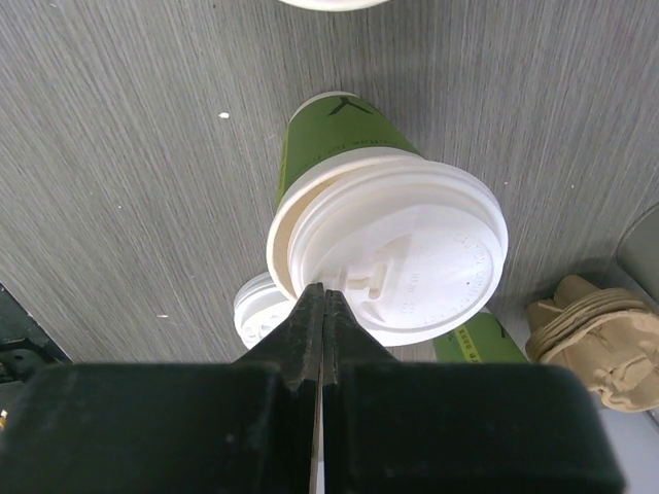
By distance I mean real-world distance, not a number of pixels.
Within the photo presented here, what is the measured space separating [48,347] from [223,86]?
0.286 metres

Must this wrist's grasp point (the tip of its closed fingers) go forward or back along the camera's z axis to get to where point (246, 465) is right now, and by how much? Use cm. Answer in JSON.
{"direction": "back", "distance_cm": 11.7}

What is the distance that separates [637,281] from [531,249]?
103mm

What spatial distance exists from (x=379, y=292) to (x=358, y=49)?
145 mm

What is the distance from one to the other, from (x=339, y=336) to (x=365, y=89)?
0.606 feet

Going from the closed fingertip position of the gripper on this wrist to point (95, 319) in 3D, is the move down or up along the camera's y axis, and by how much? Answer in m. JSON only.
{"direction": "down", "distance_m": 0.042}

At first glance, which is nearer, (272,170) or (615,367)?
(272,170)

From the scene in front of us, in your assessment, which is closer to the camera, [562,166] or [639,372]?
[562,166]

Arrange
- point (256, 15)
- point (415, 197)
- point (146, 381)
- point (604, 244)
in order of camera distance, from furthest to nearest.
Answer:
point (604, 244) → point (256, 15) → point (415, 197) → point (146, 381)

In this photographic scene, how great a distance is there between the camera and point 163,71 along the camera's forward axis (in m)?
0.216

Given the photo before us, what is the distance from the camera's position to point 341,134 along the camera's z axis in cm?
17.4

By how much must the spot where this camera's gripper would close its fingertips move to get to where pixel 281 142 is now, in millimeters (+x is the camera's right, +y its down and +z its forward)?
(-28, -83, 103)

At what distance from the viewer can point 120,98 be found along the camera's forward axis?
222mm

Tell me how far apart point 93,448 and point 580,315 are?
0.377m

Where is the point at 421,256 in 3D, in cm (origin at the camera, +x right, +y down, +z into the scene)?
(3.2, 0.4, 14.3)

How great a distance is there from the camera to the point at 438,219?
0.134m

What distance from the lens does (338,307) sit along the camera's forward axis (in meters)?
0.115

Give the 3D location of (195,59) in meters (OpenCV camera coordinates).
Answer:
(-0.073, -0.100, 0.214)

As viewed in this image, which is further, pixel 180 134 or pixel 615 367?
pixel 615 367

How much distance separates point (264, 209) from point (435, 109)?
13.1 cm

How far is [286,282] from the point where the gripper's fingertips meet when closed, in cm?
2.7

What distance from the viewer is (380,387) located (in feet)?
0.108

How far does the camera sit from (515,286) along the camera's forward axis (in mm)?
377

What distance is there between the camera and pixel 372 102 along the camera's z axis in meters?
0.243

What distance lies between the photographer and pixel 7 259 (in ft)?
0.920

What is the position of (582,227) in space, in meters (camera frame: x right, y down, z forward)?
(0.213, -0.016, 0.339)

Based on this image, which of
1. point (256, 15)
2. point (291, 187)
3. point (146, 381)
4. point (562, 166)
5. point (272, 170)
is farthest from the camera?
point (562, 166)
